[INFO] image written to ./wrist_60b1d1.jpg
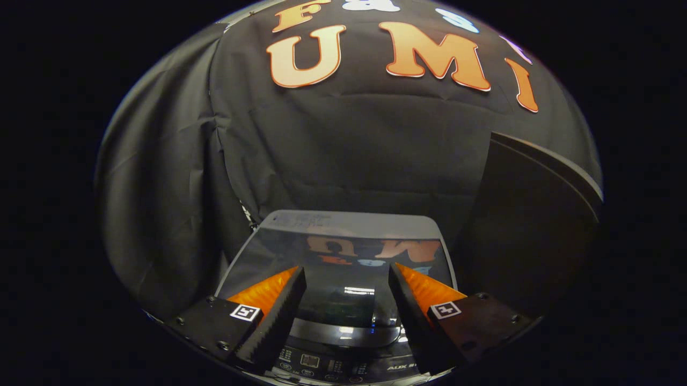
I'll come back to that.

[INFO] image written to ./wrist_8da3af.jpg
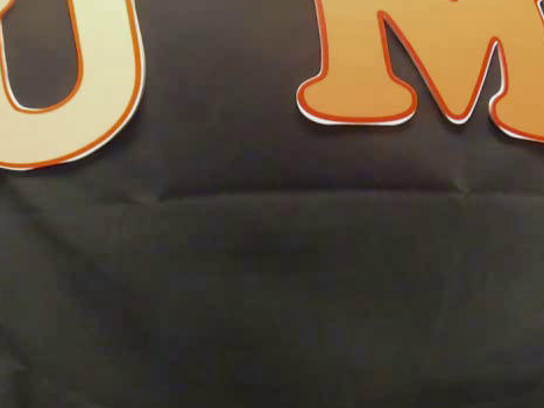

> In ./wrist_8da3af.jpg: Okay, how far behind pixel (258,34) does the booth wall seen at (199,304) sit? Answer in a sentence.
The booth wall seen at (199,304) is 69 mm farther back.
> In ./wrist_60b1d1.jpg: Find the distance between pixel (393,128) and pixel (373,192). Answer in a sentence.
My estimate is 284 mm.
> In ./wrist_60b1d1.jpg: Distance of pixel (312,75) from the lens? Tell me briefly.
454 mm or so.
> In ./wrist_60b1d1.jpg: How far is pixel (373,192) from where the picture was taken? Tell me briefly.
Somewhere near 672 mm.
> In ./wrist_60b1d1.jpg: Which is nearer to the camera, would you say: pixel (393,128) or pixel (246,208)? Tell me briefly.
Pixel (393,128).
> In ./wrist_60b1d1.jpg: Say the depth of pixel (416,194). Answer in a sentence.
It's 634 mm away.
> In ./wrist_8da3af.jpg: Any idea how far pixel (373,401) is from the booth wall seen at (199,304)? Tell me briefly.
Around 307 mm.
